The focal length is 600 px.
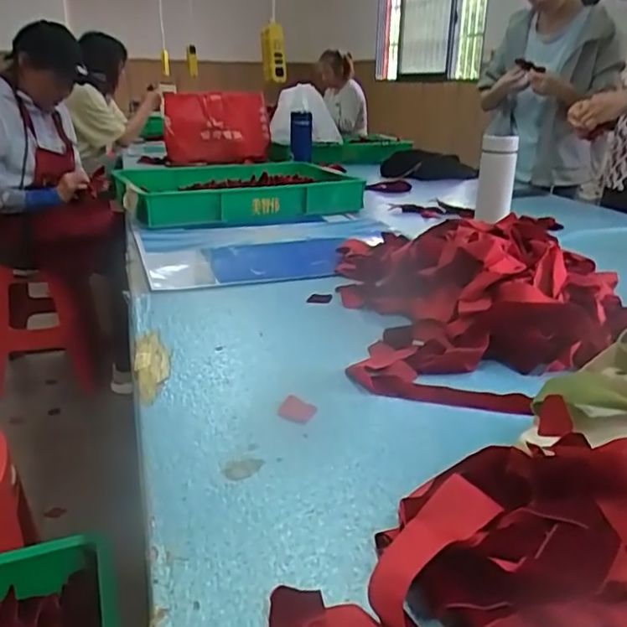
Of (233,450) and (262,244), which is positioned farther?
(262,244)

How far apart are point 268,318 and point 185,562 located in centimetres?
44.1

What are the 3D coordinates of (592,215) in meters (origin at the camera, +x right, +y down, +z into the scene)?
(0.739, -0.259, 1.597)

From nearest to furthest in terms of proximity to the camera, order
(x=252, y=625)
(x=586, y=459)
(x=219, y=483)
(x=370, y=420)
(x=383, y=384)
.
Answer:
(x=252, y=625) < (x=586, y=459) < (x=219, y=483) < (x=370, y=420) < (x=383, y=384)

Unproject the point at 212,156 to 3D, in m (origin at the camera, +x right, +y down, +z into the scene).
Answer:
(-0.417, -0.648, 2.484)

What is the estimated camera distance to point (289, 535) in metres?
0.429

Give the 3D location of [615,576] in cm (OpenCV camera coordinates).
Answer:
(17.9, 15.6, 35.8)

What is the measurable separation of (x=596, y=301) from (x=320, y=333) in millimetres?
341

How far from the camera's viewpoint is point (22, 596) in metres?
0.628

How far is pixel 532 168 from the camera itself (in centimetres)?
187.7

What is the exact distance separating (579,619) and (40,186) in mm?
1947

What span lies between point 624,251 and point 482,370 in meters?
0.687

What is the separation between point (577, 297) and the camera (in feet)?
2.459

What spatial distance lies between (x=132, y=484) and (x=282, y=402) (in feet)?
5.125

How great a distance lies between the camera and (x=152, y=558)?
40.5 centimetres

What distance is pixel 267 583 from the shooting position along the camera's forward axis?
1.266 feet

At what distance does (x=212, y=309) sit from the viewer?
839 millimetres

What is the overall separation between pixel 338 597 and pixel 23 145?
6.141 feet

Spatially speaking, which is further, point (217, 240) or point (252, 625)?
point (217, 240)

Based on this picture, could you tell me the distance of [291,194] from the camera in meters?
1.353

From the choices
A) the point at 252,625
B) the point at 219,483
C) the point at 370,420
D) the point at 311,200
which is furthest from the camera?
the point at 311,200

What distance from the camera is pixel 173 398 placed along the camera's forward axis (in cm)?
61.3
